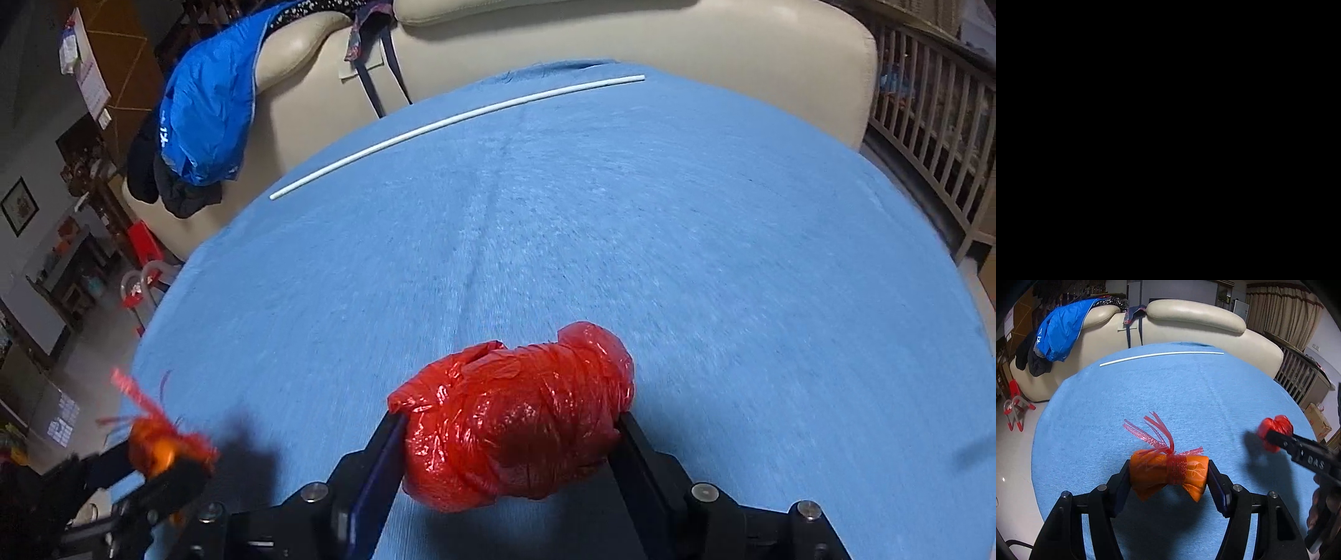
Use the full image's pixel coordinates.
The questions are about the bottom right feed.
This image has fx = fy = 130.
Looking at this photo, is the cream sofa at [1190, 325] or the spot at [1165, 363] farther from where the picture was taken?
the cream sofa at [1190, 325]
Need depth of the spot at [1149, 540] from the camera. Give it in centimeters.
11.3 centimeters
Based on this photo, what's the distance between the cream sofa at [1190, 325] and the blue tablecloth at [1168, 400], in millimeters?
527 millimeters
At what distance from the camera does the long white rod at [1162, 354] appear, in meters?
0.448 meters
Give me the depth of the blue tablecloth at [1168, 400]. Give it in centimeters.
27.1 centimeters
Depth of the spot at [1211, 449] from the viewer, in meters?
0.203 meters
